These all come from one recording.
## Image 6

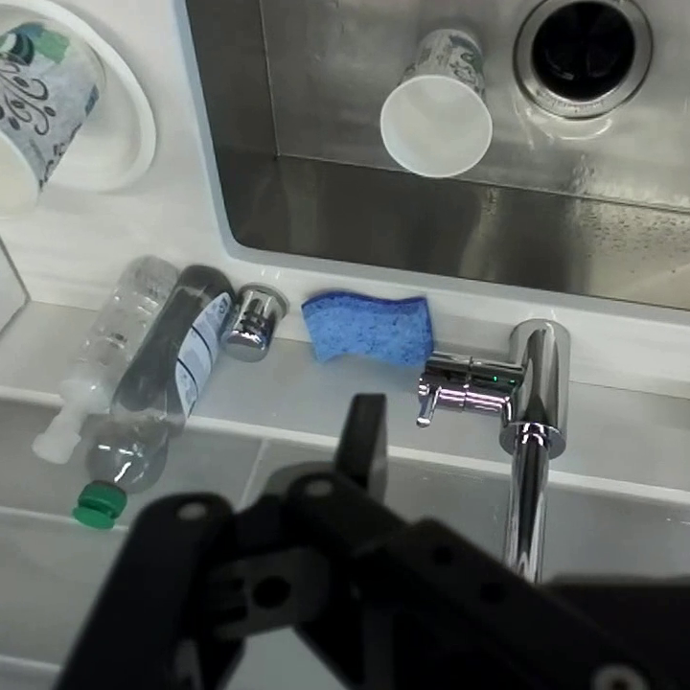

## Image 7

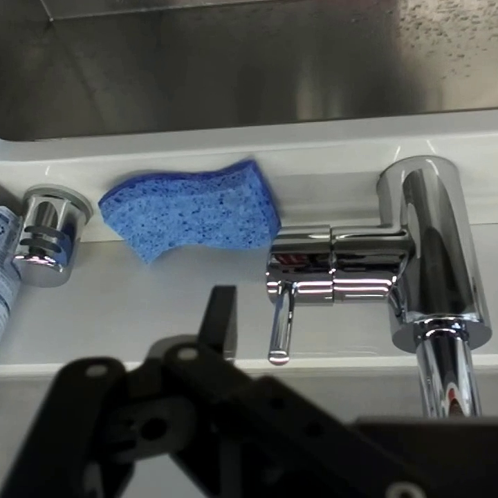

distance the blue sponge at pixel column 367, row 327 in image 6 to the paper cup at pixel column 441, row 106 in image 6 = 0.194 m
